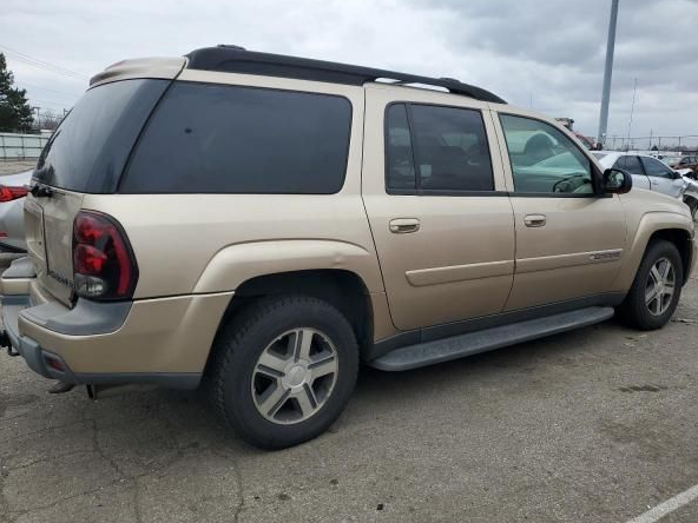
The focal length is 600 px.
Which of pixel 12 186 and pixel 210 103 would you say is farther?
pixel 12 186

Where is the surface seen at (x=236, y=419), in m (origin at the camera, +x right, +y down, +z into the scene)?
(-0.53, 0.75, 2.80)

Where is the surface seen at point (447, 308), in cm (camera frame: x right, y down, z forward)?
(58, 28, 353)

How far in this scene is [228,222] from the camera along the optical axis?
267 centimetres

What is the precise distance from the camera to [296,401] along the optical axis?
301 cm

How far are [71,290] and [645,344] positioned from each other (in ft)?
13.6

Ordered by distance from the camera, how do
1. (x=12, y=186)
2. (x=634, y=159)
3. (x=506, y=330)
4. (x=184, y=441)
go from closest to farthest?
(x=184, y=441) < (x=506, y=330) < (x=12, y=186) < (x=634, y=159)

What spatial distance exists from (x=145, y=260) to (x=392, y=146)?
151 cm

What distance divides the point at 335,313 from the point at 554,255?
1.75m

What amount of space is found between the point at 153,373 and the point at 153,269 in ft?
1.58

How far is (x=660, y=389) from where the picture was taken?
12.5 feet

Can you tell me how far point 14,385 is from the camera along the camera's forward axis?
3.80m

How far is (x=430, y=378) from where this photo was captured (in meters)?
3.97

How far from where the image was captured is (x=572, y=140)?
4313mm

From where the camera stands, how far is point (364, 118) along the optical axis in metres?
3.23

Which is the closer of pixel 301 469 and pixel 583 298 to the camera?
pixel 301 469

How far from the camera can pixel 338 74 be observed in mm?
3193

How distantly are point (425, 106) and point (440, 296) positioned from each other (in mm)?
1119

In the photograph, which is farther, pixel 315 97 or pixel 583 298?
pixel 583 298

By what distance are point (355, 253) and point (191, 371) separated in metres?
0.98

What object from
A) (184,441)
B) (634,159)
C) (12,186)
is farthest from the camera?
(634,159)

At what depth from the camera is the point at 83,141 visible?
2.86 meters

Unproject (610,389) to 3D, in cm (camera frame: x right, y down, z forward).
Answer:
(168, 82, 380)
